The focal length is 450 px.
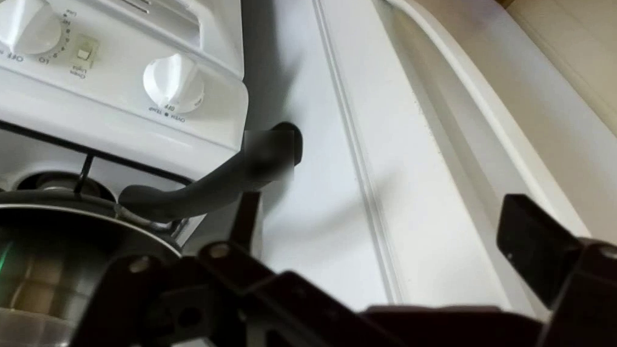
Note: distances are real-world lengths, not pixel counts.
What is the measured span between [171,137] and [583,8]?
4.045 ft

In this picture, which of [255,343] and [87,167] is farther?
[87,167]

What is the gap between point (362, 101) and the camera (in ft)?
1.538

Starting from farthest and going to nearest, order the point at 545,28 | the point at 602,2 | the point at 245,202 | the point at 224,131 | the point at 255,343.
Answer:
the point at 545,28 → the point at 602,2 → the point at 224,131 → the point at 245,202 → the point at 255,343

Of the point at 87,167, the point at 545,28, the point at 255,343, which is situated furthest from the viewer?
the point at 545,28

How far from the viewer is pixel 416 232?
0.355 meters

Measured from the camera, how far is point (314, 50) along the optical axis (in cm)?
60.8

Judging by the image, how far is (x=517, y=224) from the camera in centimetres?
14.9

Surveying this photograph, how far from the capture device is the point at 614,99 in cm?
104.7

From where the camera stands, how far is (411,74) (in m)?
0.441

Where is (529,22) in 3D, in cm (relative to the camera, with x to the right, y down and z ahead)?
(65.3, -44.6, 132.3)

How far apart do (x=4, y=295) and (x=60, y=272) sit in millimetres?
43

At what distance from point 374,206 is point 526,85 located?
639mm

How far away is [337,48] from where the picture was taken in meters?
0.554

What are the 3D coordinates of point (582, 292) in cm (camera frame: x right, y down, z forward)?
(5.6, 2.4, 9.4)

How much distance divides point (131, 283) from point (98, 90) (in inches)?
13.78

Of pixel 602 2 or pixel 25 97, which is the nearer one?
pixel 25 97

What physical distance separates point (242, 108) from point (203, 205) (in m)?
0.213

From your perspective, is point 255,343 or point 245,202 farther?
point 245,202

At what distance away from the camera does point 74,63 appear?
15.42 inches

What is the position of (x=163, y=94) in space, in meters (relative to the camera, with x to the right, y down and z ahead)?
(-0.137, -0.074, 0.413)

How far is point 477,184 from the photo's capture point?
362 mm

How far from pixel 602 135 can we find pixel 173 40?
0.956 m
